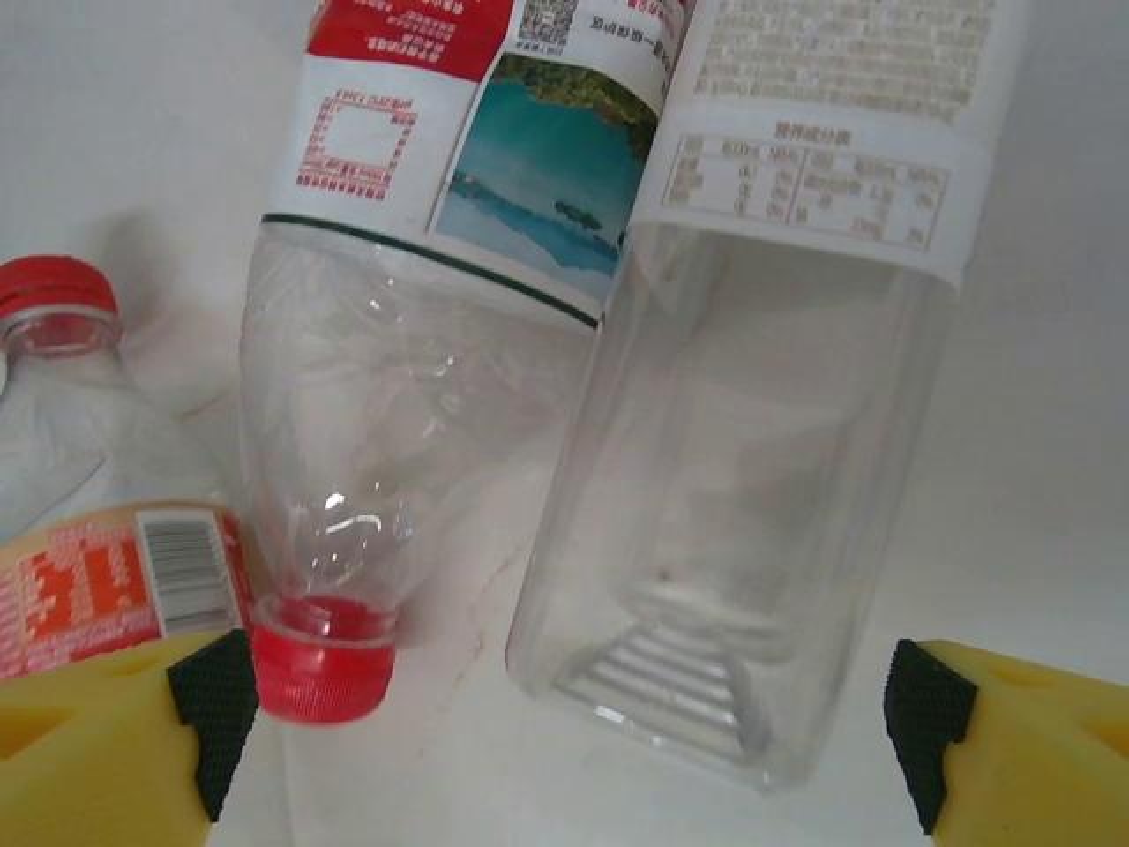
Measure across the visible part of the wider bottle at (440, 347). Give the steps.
Physical size ≈ 7.7 cm
Edge pixels: (247, 297), (578, 383)
Size in the image = √((578 − 247)² + (383 − 297)²) = 342 px
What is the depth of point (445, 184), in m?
0.131
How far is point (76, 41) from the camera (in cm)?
24.1
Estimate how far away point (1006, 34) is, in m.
0.084
